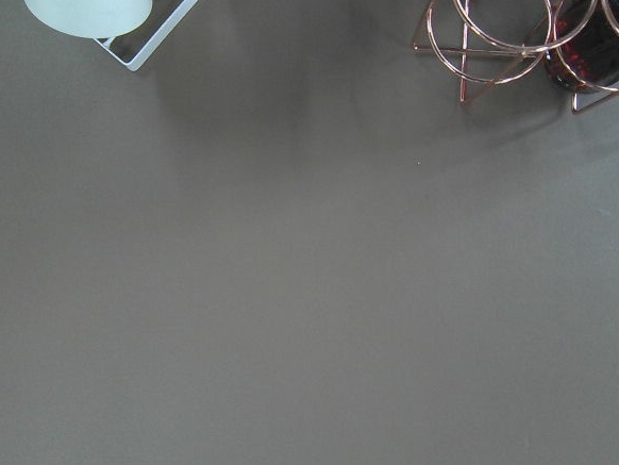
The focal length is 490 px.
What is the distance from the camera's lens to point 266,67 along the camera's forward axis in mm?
397

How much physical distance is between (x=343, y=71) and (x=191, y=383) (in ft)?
0.905

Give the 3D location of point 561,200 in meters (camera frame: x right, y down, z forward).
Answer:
(0.200, -0.025, 0.391)

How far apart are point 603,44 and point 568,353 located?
0.753 ft

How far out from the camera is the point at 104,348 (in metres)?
0.394

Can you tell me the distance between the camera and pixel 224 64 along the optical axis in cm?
39.7

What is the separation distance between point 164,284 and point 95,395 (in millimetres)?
103

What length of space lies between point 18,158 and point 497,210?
38.5 centimetres

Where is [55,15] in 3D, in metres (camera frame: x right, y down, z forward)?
(-0.149, -0.127, 0.288)

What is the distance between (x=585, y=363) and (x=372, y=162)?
0.756 ft

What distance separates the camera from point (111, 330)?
394mm

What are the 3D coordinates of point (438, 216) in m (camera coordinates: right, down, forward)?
(0.103, -0.013, 0.392)

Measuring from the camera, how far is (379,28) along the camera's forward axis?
396 mm

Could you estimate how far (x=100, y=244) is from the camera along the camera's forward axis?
396 millimetres

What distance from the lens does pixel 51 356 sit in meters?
0.395

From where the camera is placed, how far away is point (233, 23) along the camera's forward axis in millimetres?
398

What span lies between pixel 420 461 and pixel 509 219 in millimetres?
203

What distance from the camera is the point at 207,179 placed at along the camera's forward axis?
396 mm
